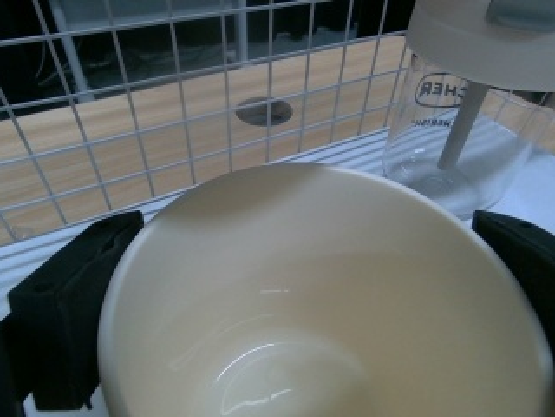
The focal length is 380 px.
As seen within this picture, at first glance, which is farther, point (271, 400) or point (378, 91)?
point (378, 91)

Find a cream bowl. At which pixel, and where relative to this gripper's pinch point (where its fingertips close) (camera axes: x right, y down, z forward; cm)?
[333,226], offset (0.9, -0.2, -0.6)

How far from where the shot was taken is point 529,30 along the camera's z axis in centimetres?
13.7

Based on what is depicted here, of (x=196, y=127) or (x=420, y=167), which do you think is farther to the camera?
(x=196, y=127)

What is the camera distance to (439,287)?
0.303ft

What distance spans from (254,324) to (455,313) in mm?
57

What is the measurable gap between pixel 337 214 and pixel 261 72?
0.993 ft

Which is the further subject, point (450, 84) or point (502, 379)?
point (450, 84)

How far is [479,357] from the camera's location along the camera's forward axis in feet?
0.265

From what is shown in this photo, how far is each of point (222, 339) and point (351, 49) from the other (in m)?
0.397

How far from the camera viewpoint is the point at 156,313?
0.085 metres

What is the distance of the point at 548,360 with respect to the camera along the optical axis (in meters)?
0.069

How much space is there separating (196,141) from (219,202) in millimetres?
196

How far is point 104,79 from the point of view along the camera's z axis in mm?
1640

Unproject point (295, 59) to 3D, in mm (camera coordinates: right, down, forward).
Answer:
(19, -156, 396)

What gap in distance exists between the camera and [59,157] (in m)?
0.264

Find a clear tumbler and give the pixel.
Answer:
(481,113)

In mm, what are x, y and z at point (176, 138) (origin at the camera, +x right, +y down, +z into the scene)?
(-77, -53, 283)

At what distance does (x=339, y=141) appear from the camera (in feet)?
0.878
